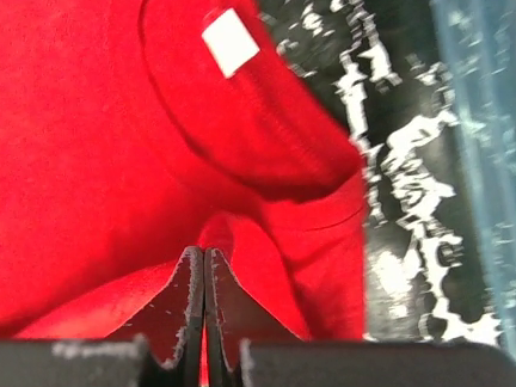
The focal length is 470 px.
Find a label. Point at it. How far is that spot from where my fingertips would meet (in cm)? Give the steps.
Where the fingertips would meet: pixel (203, 260), depth ≈ 14.9 cm
Label: pixel (231, 41), depth ≈ 24.0 cm
Ahead = object depth − fingertip depth = 24.0 − 14.9 = 9.1 cm
Right of the fingertips ≈ 1.3 cm
Down from the fingertips ≈ -10.1 cm
Straight-line distance = √(ahead² + right² + down²) = √(9.1² + 1.3² + (-10.1)²) = 13.7 cm
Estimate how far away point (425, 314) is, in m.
0.25
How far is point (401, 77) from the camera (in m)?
0.22
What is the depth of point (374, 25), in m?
0.22
